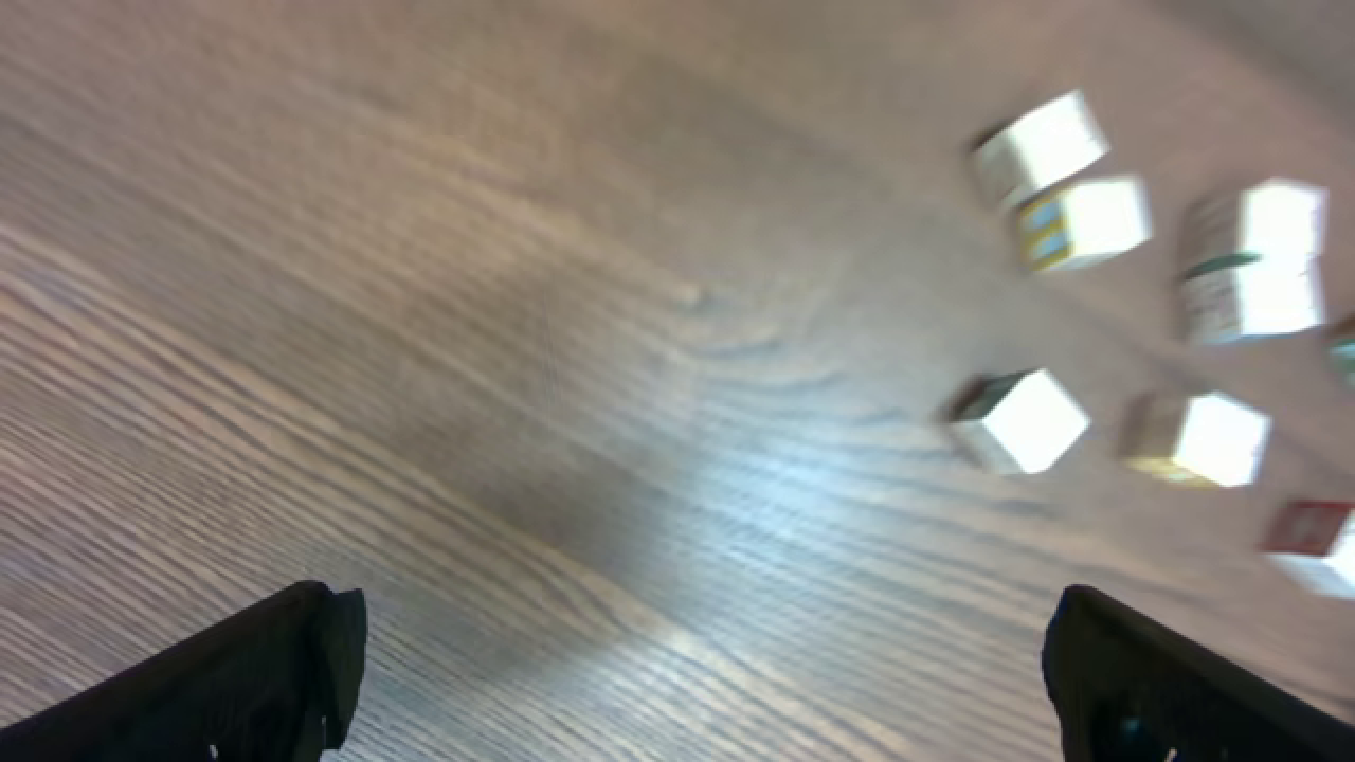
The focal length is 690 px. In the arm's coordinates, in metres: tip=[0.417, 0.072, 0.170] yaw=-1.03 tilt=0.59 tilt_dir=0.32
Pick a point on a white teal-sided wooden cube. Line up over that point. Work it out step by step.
White teal-sided wooden cube: at (1051, 144)
Spot straight below the gripper: (608, 520)
Offset right in the picture ≈ 0.180 m
Offset up in the picture ≈ 0.158 m
Picture right, in the arm's axes = (cos(yaw), sin(yaw)) = (cos(-1.03), sin(-1.03)) = (0.515, -0.857)
Picture up, in the arm's axes = (-sin(yaw), cos(yaw)) = (0.857, 0.515)
Move = offset right · picture right + offset up · picture up = 0.180 · (0.515, -0.857) + 0.158 · (0.857, 0.515) = (0.228, -0.073) m
Target = tip + move = (0.417, 0.072) + (0.228, -0.073) = (0.645, -0.001) m
Distance to move = √(0.228² + (-0.073)²) = 0.239 m
Lined up already (within 0.02 m)? 0.239 ≥ 0.02, so no
